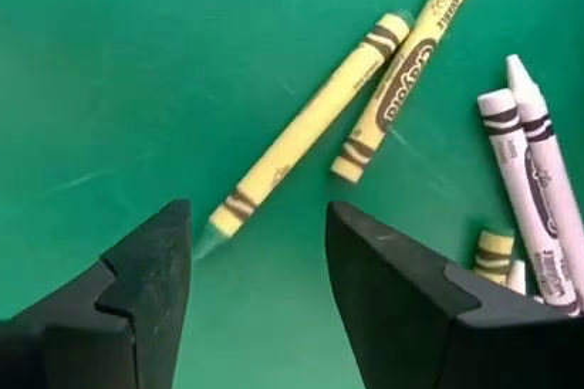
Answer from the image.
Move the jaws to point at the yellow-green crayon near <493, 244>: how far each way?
right: 68 mm, down: 18 mm

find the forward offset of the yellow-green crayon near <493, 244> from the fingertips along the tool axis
20 mm

